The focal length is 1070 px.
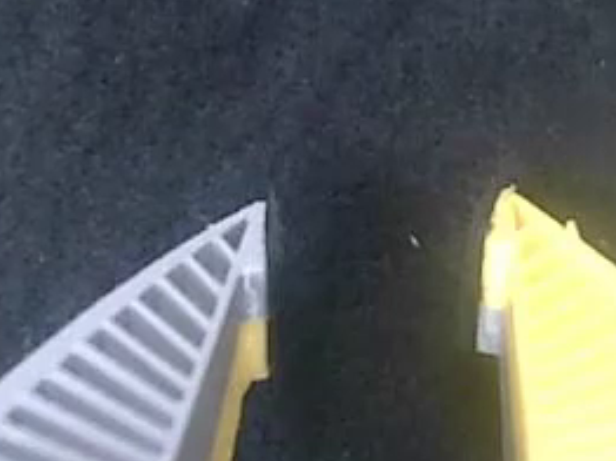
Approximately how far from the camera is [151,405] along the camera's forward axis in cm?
10.0

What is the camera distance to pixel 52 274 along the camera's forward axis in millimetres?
141

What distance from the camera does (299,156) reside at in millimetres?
139

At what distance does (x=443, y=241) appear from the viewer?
0.462ft

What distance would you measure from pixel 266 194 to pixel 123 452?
5.2 centimetres

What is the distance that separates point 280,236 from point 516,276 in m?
0.036

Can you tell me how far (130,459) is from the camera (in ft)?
0.306

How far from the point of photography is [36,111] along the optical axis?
0.138m

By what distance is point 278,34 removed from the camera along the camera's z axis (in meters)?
0.137

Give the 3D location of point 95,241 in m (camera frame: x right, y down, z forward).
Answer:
(-0.027, 0.001, 0.140)

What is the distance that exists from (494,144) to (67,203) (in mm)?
56

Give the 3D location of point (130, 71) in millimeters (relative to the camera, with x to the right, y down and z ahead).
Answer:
(-23, -20, 138)

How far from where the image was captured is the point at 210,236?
123mm

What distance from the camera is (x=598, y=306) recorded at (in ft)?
0.359

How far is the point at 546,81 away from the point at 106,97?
5.7cm

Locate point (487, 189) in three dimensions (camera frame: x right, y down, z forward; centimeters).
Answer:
(2.4, -0.5, 14.0)
